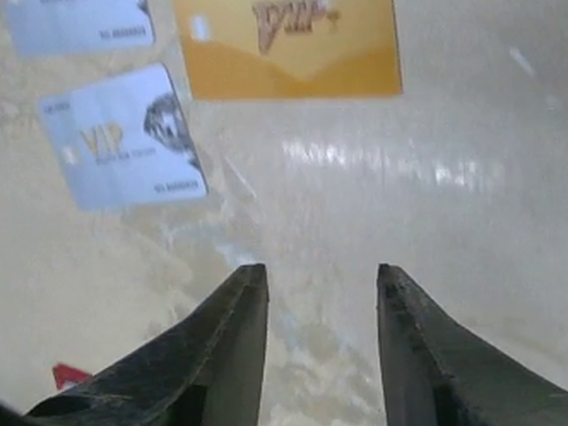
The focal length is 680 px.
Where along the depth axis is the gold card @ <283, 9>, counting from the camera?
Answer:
approximately 8.5 inches
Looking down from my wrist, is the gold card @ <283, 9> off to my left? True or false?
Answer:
true
